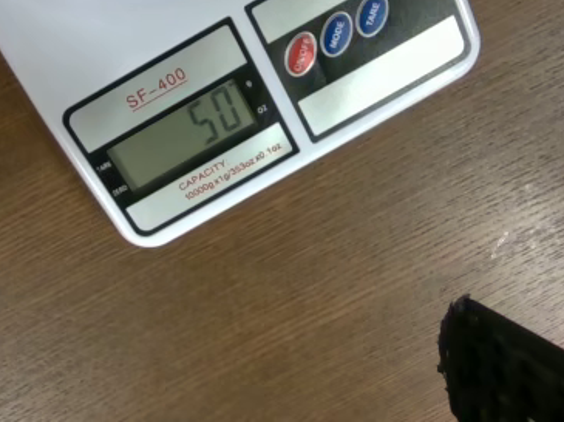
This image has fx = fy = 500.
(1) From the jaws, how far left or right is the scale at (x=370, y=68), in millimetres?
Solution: 57 millimetres right.
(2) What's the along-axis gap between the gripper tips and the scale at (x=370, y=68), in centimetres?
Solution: ~10.5 centimetres.
